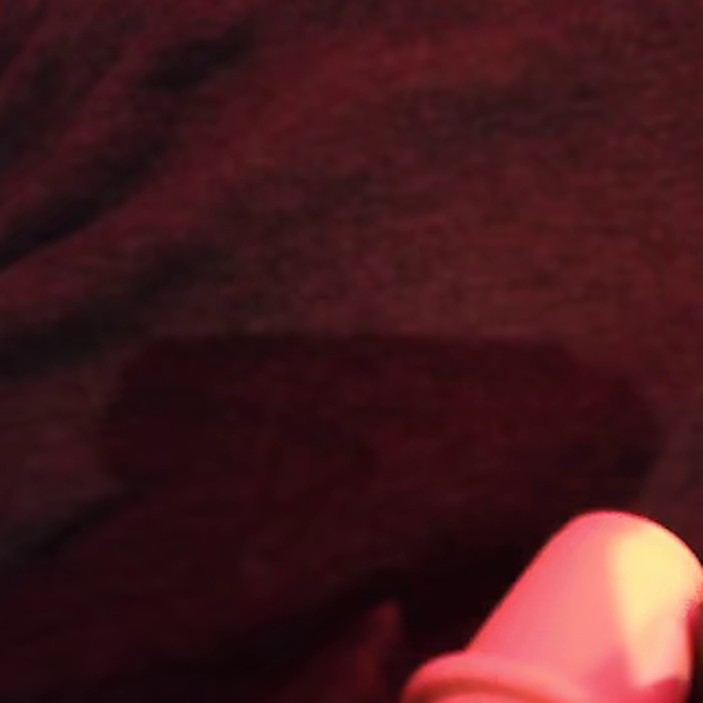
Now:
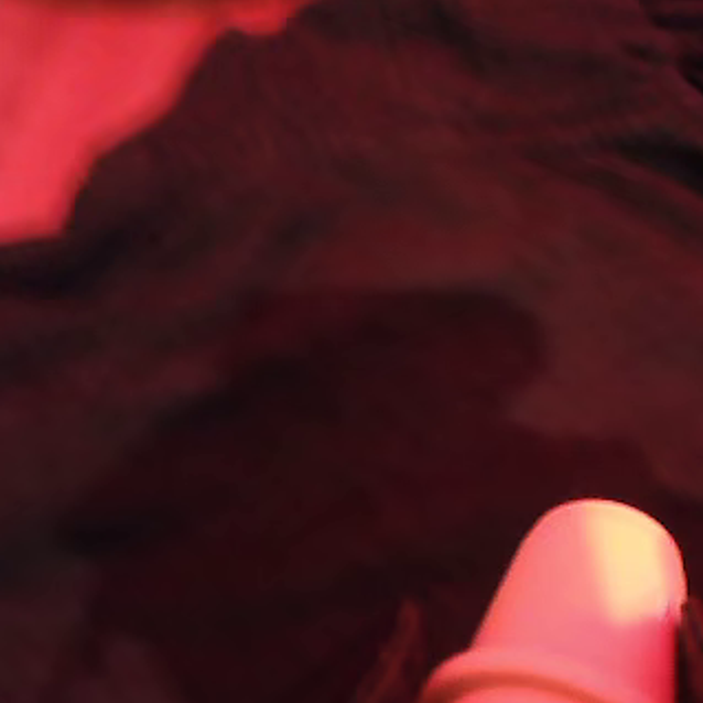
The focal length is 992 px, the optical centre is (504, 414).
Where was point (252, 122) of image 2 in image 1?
out of view
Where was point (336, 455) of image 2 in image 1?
[288, 388]
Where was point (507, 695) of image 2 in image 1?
moved
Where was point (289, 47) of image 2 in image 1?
out of view
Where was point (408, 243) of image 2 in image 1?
[366, 55]
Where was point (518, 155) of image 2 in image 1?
out of view
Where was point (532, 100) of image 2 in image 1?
out of view
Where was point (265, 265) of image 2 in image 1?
[143, 114]
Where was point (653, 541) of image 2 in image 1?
moved
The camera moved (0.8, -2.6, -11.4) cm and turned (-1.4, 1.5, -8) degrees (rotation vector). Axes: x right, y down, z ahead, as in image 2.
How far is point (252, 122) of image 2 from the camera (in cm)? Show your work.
Same point in image 1: out of view, so can't triangulate
Depth by eye ≈ 31.7 cm
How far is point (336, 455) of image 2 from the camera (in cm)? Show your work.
Same point in image 1: (288, 388)
Lens distortion: small
Corrected for the turn = (288, 388) rotated by (1.4, -1.5, 8) degrees = (268, 332)
Disparity in y = 332 - 455 = -123 px
Pixels from centre = 332 - 414 = -82 px
Depth = (focal length * move down - pixels from centre * move ahead) / disparity = (992 * (-2.6) - (-82) * (-11.4)) / (-123) = (-2579.2 - 934.8) / (-123) = -3514 / (-123) = 28.6 cm
